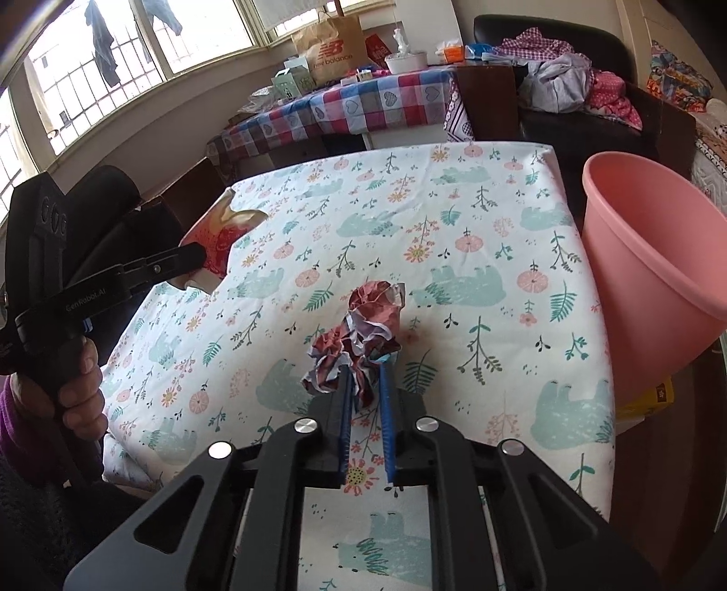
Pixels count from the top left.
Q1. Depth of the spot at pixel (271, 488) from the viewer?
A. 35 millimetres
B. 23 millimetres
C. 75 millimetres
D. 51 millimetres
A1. D. 51 millimetres

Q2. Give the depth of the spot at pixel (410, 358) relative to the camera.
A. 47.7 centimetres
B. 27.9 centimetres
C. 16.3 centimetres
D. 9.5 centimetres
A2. C. 16.3 centimetres

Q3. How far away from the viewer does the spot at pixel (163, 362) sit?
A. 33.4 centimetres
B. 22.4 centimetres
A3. B. 22.4 centimetres

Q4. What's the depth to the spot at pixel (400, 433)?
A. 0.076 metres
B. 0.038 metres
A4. A. 0.076 metres

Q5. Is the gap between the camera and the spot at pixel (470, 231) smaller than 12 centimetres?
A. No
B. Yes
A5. A. No

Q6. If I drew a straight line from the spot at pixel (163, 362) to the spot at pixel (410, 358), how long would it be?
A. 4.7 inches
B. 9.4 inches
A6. B. 9.4 inches

